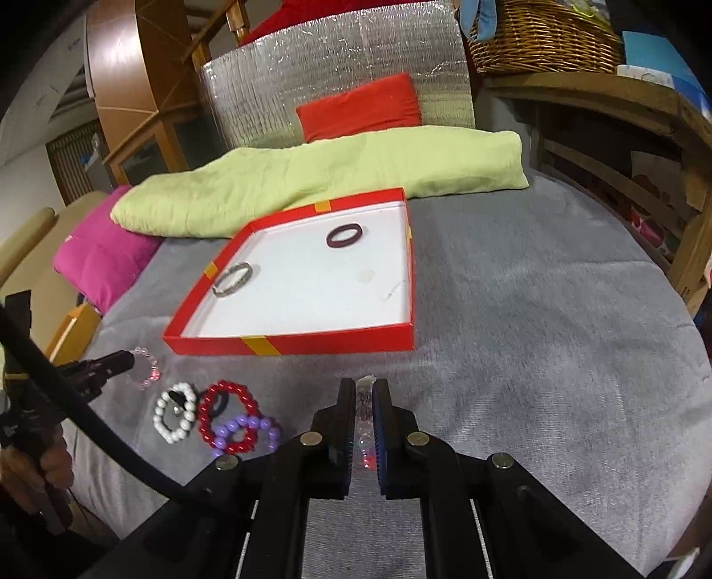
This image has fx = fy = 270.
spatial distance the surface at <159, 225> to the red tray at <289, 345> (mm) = 498
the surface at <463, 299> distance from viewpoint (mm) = 236
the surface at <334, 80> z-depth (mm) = 698
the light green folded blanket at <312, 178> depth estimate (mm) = 429
